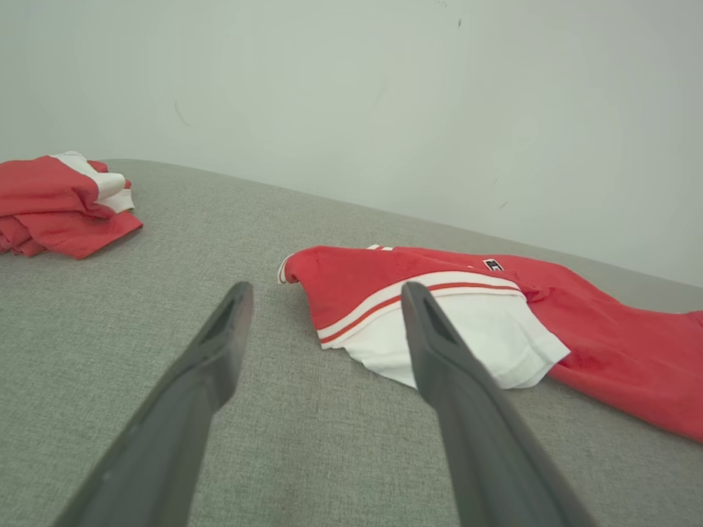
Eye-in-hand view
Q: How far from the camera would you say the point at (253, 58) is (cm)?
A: 54.0 cm
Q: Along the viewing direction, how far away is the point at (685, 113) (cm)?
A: 60.1 cm
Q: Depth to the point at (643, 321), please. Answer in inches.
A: 14.0 in
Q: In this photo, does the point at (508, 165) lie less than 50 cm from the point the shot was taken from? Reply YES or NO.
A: NO
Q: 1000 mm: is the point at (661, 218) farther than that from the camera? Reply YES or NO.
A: NO
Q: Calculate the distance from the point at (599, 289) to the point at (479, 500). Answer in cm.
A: 40.0 cm
